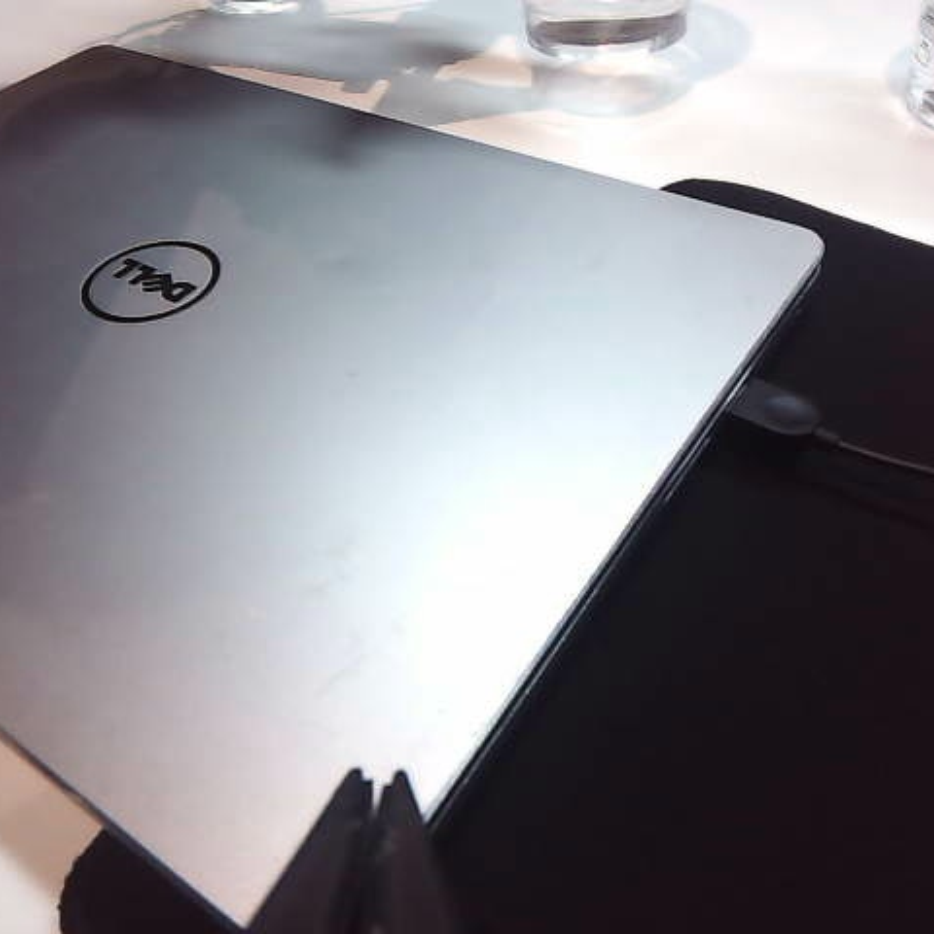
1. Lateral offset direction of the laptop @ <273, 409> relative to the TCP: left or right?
That's left.
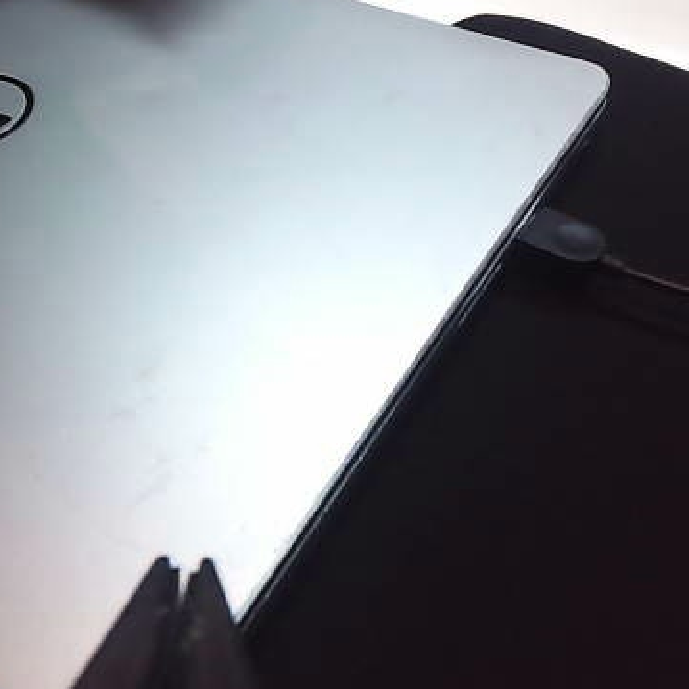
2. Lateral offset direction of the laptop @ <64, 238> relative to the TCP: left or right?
That's left.
